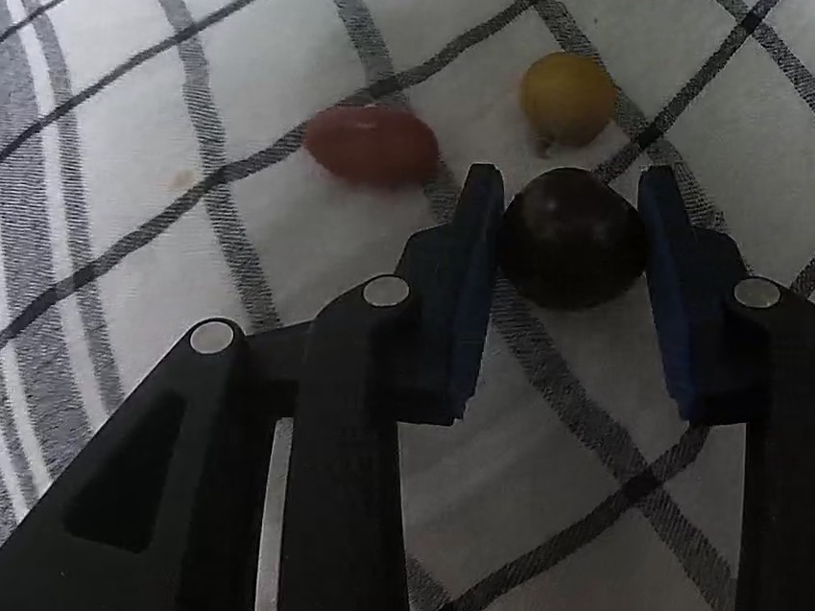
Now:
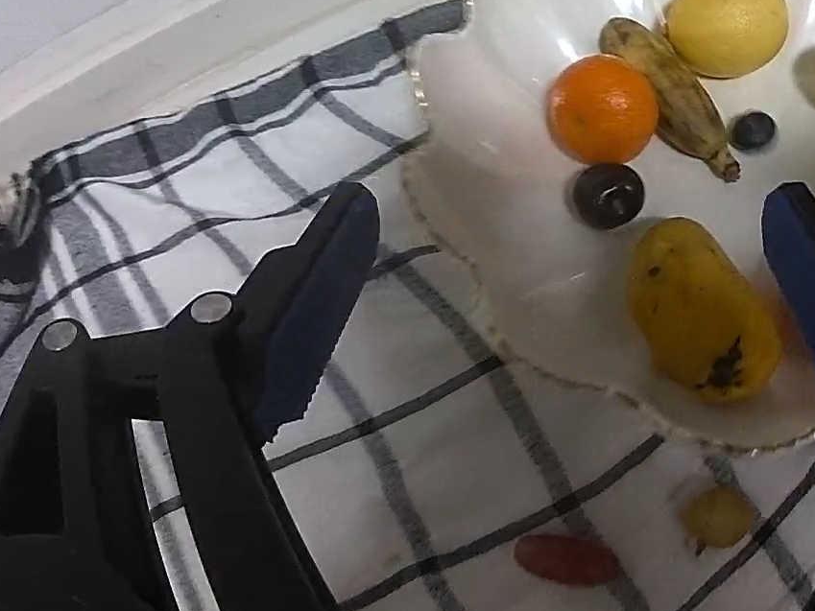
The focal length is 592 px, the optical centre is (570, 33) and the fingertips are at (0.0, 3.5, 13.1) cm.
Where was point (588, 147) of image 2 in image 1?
out of view
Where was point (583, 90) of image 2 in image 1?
out of view
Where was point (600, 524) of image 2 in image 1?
[423, 111]
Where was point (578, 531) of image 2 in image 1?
[391, 111]
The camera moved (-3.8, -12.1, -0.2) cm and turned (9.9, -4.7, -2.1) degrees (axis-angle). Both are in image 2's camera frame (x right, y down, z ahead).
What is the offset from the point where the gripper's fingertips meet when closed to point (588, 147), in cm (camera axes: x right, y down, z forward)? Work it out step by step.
Same point in image 1: out of view, so can't triangulate
Depth by eye ≈ 24.7 cm
Right of the camera = (x − centre x) × depth ÷ focal length = (588 − 570) × 24.7 ÷ 592 = 0.8 cm
Down from the camera = (y − centre y) × depth ÷ focal length = (147 − 33) × 24.7 ÷ 592 = 4.8 cm
From the fingertips = (right, down, depth) − fingertips = (0.8, 4.8, 24.7) − (0.0, 3.5, 13.1) = (0.8, 1.3, 11.6) cm
Between the fingers? no
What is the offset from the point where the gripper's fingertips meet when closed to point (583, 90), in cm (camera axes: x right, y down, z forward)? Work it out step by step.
Same point in image 1: out of view, so can't triangulate
Depth by eye ≈ 24.4 cm
Right of the camera = (x − centre x) × depth ÷ focal length = (583 − 570) × 24.4 ÷ 592 = 0.5 cm
Down from the camera = (y − centre y) × depth ÷ focal length = (90 − 33) × 24.4 ÷ 592 = 2.3 cm
From the fingertips = (right, down, depth) − fingertips = (0.5, 2.3, 24.4) − (0.0, 3.5, 13.1) = (0.5, -1.2, 11.3) cm
Between the fingers? no
